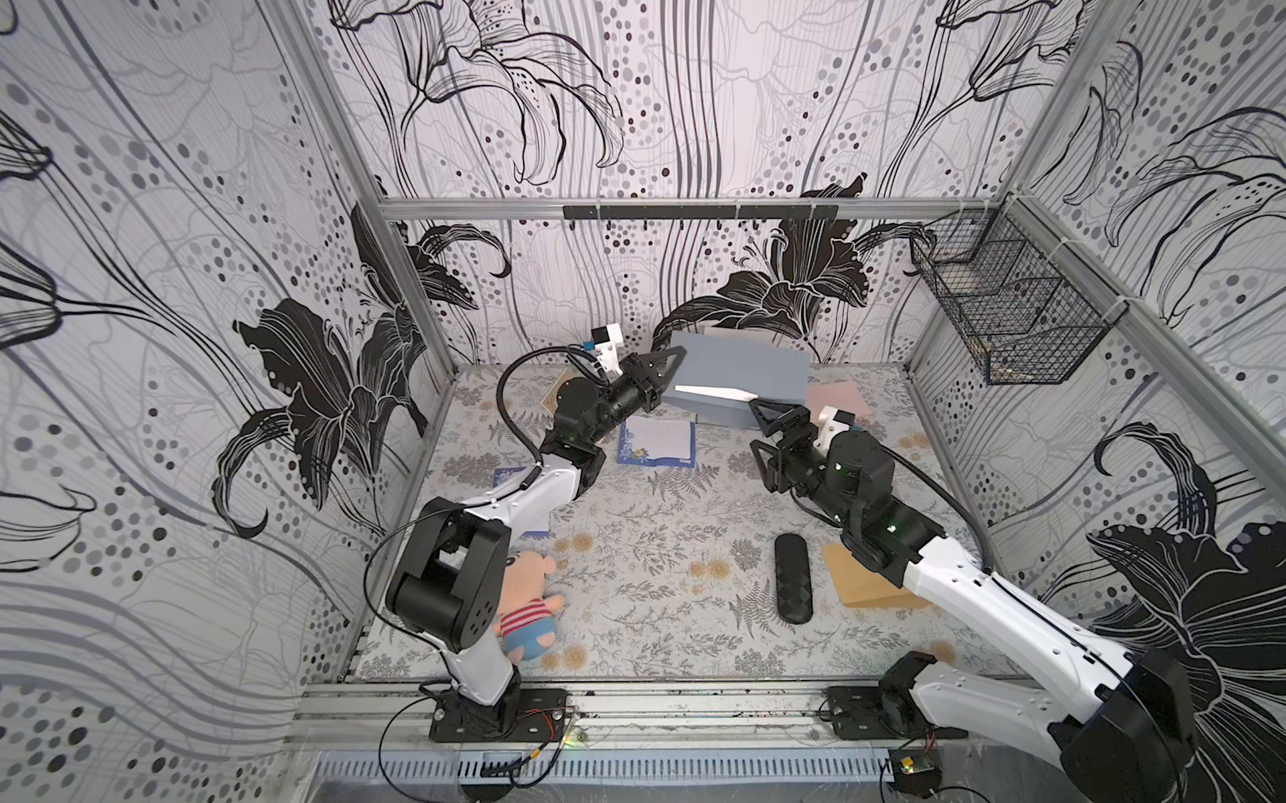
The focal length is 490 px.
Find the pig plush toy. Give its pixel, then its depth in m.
(524, 626), 0.781 m
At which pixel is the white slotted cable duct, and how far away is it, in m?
(326, 762), 0.721 m
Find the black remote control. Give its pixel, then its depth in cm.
(791, 549), 90.7 cm
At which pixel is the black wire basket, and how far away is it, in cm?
(1011, 289), 91.2 cm
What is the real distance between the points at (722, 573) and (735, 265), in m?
0.641
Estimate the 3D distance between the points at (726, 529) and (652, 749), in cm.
38.4
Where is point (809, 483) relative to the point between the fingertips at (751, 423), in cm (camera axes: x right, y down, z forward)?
5.2, 7.5, -11.4
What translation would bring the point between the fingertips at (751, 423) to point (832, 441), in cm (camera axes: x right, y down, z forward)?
6.0, 1.8, -17.5
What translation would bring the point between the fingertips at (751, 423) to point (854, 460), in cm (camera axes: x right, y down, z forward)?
7.7, 3.7, -19.8
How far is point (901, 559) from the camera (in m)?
0.526
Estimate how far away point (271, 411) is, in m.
0.703
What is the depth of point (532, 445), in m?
0.658
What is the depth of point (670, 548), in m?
0.930
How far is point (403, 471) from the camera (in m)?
1.074
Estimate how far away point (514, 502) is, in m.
0.540
